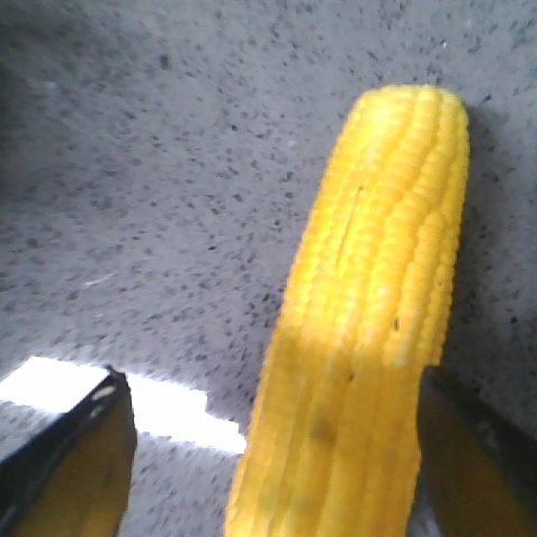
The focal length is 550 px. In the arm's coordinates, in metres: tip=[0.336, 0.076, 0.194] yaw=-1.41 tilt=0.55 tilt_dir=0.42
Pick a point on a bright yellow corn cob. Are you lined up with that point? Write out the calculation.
Bright yellow corn cob: pixel (328, 470)
Where the gripper would land: (296, 394)
Offset right in the picture ≈ 0.007 m
Offset up in the picture ≈ -0.019 m
Picture right, in the arm's axes = (cos(yaw), sin(yaw)) = (cos(-1.41), sin(-1.41)) = (0.160, -0.987)
Picture up, in the arm's axes = (-sin(yaw), cos(yaw)) = (0.987, 0.160)
Move = offset right × picture right + offset up × picture up = 0.007 × (0.160, -0.987) + (-0.019) × (0.987, 0.160) = (-0.018, -0.010) m
Goal = tip + move = (0.336, 0.076) + (-0.018, -0.010) = (0.318, 0.066) m
Length of the move = √((-0.018)² + (-0.010)²) = 0.021 m
Lined up (within 0.02 m)? 0.021 ≥ 0.02, so no
